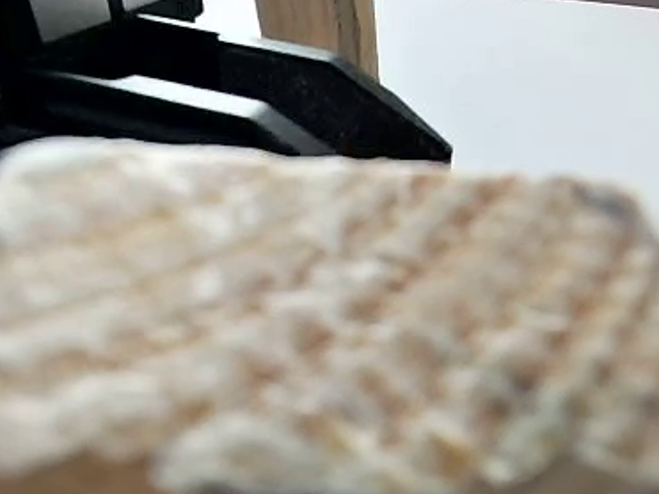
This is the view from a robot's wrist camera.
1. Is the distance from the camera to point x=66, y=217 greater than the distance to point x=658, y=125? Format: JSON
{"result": false}
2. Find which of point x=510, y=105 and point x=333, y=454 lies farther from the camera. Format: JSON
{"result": "point x=510, y=105"}
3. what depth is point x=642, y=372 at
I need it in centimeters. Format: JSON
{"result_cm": 4.5}
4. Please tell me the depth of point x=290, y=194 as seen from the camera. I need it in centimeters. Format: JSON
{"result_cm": 5.6}
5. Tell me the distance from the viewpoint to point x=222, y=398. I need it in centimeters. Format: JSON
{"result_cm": 4.4}
